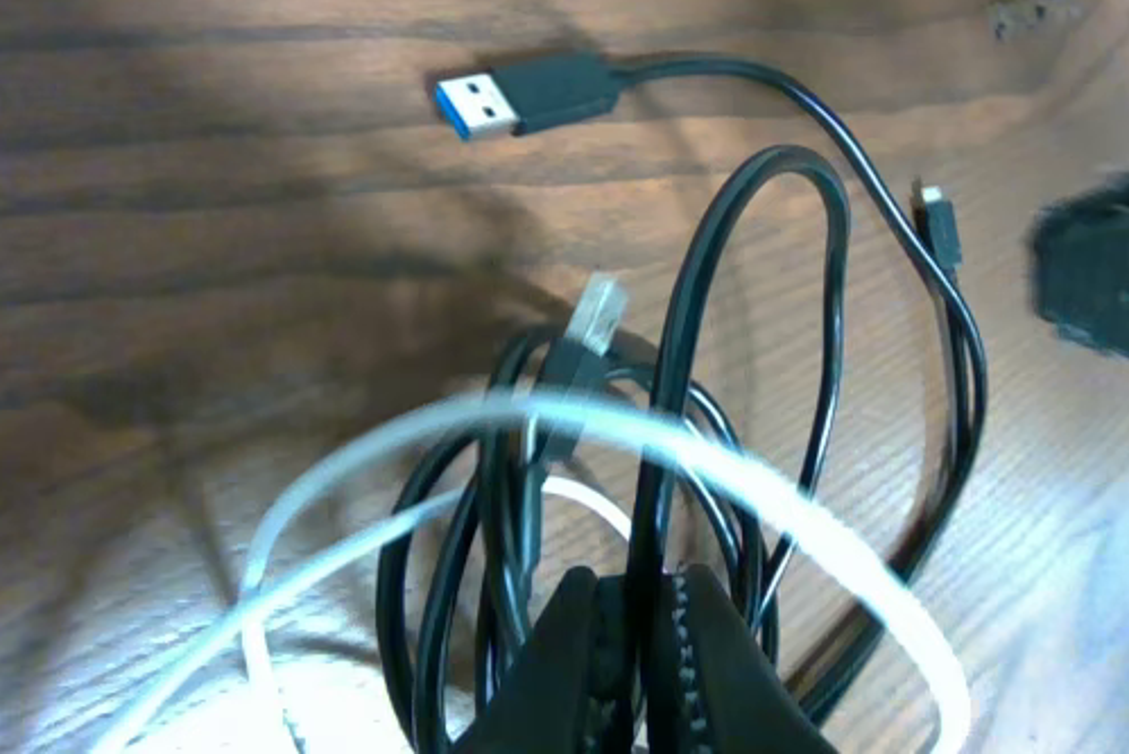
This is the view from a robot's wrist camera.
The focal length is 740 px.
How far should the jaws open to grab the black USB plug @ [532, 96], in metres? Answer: 0.015 m
